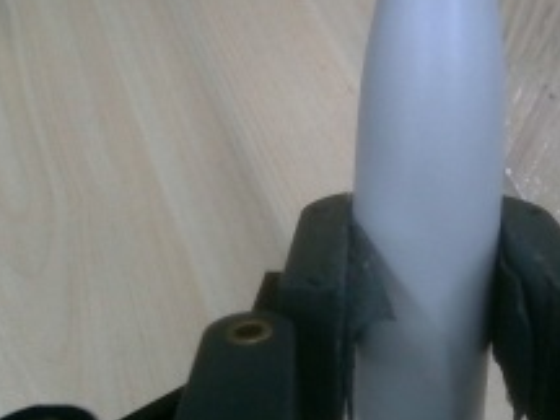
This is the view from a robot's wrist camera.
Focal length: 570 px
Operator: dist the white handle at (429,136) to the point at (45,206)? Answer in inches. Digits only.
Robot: 6.6
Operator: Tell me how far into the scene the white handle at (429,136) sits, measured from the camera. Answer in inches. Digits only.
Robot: 3.1
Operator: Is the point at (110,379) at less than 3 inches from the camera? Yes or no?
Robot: no
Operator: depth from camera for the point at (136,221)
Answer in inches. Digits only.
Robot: 8.1
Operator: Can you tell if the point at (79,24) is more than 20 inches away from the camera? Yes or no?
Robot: no
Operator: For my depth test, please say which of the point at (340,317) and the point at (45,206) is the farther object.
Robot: point at (45,206)
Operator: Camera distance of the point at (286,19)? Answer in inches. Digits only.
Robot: 9.2
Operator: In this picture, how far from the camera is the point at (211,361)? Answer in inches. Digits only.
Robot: 2.6
